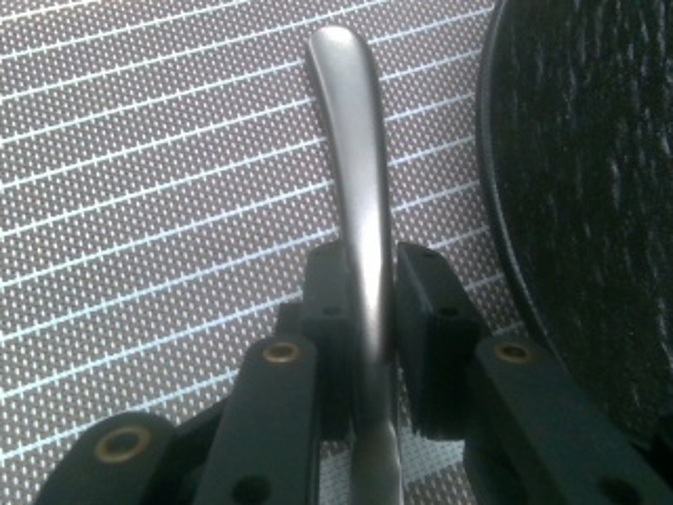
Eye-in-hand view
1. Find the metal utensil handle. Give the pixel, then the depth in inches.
(358, 211), 4 inches
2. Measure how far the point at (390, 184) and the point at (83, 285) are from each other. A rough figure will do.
3 inches
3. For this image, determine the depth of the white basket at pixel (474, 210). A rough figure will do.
I don't see any white basket in this image.
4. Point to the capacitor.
I don't see the capacitor anywhere in the frame.
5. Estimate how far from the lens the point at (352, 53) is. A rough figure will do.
5 inches
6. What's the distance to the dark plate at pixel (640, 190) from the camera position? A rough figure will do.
4 inches
